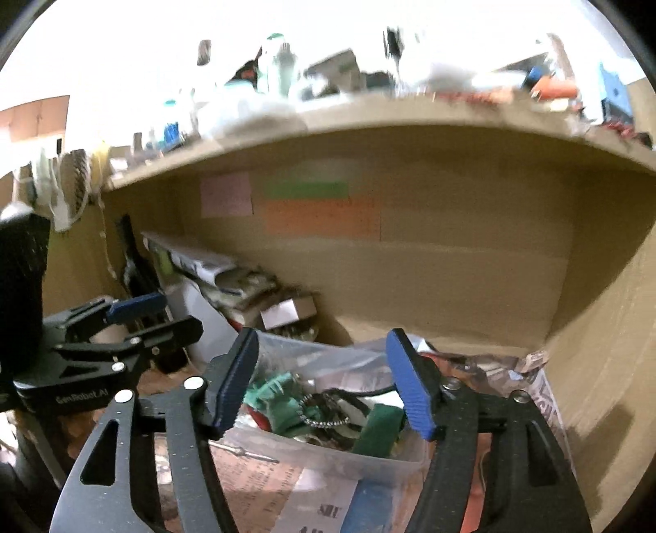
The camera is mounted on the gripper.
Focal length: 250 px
| the green cloth at (279, 396) camera depth | 10 inches |
| estimated 3D distance, pixel (283, 286) to the green cloth at (279, 396) | 10 inches |
| viewer distance to pixel (292, 422) | 9 inches |
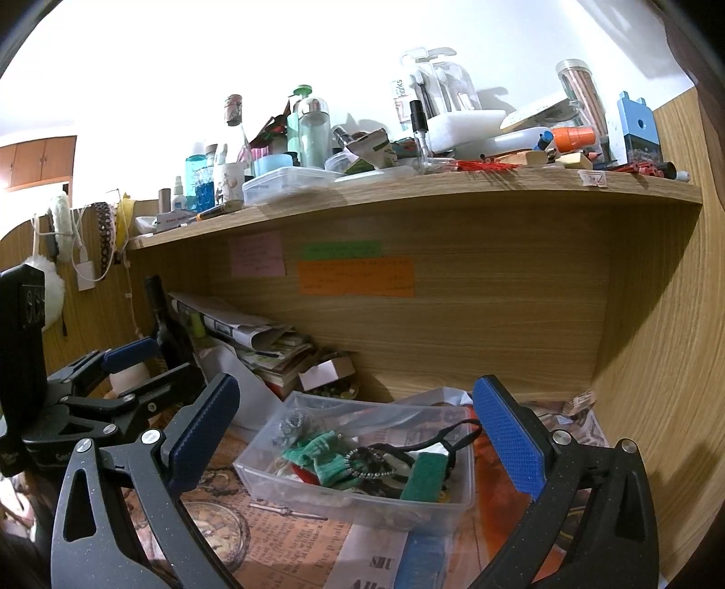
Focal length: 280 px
| the green-and-yellow sponge at (424, 476) camera depth | 9 inches |
| estimated 3D distance, pixel (320, 82) to the green-and-yellow sponge at (424, 476) | 23 inches |
| viewer distance to the steel scrubber at (290, 426) | 12 inches |
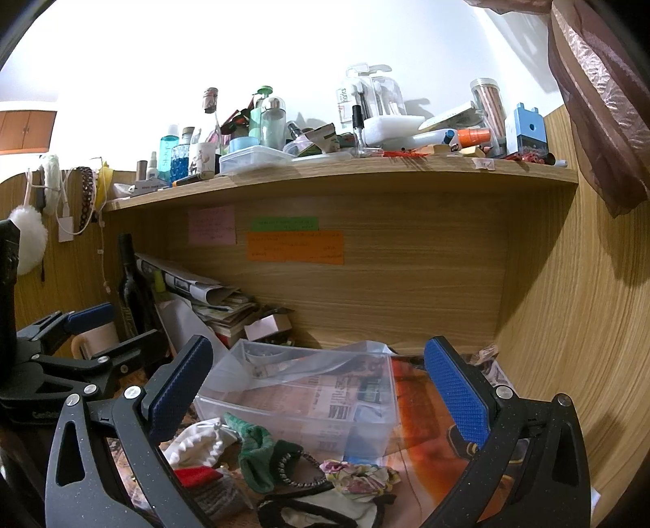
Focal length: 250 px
| pixel (111, 270) camera depth | 16 inches |
| estimated 3D distance, the worktop at (427, 410) to the floral fabric scrunchie at (362, 475) | 7 inches |
| viewer distance to the worktop at (427, 410) | 12 inches |
